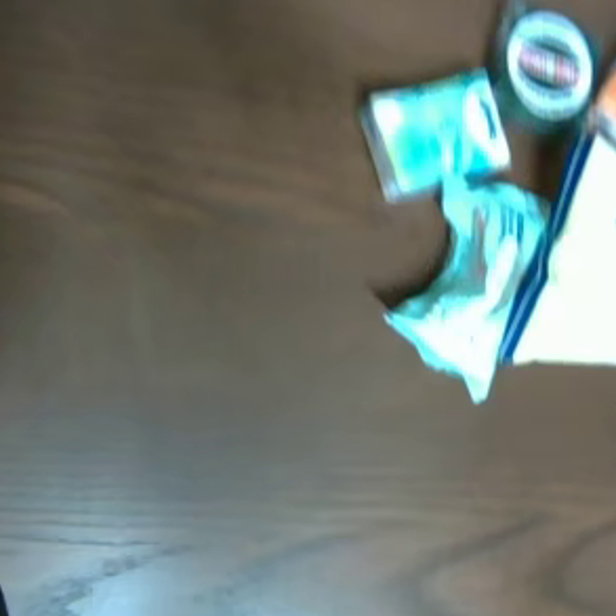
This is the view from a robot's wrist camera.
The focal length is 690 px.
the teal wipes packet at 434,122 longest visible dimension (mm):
76
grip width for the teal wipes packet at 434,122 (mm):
52
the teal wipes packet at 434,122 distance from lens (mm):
376
